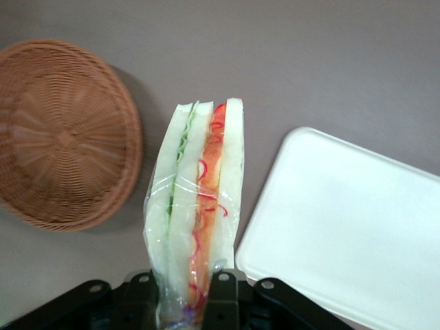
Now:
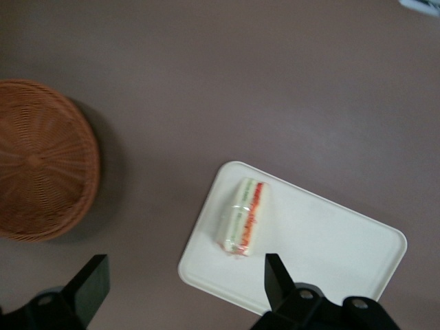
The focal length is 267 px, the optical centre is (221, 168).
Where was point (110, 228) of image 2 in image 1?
hidden
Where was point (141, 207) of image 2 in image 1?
hidden
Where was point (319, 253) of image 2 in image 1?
[409, 237]
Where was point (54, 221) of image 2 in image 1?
[91, 208]
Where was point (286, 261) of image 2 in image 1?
[367, 248]
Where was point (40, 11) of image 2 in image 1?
out of view
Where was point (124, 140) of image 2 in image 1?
[167, 109]
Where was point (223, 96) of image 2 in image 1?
[286, 48]
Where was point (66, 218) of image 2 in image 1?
[105, 203]
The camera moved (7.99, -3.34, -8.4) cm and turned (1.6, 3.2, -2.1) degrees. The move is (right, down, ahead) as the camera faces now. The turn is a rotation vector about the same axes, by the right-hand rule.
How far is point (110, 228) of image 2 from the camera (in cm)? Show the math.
Same point in image 1: hidden, so can't triangulate
Depth ≈ 53.7 cm
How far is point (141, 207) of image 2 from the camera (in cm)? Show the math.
Same point in image 1: hidden, so can't triangulate
Depth ≈ 52.9 cm
